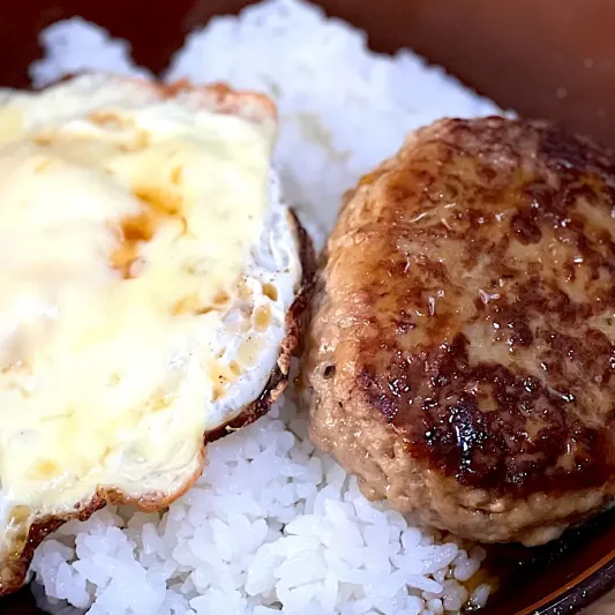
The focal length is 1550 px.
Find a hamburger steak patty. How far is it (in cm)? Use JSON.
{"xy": [495, 329], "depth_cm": 27.2}
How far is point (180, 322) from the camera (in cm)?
27.7
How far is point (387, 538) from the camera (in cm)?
28.3
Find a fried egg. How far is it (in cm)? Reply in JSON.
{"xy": [44, 310], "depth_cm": 27.8}
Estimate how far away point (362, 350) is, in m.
0.267
